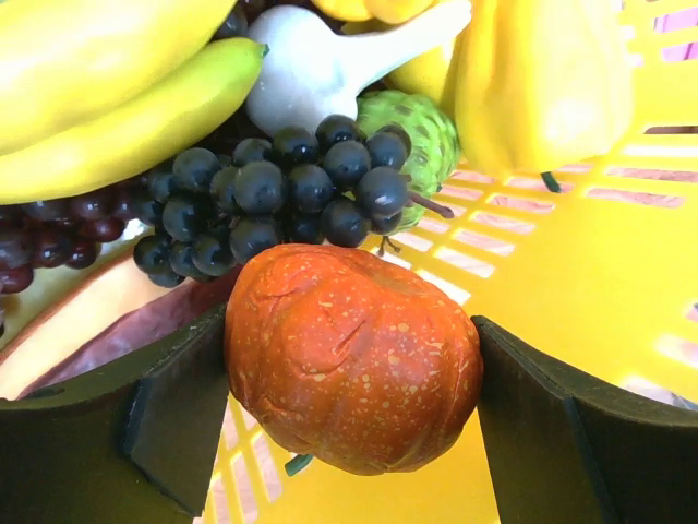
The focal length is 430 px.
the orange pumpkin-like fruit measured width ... 7cm
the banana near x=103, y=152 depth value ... 15cm
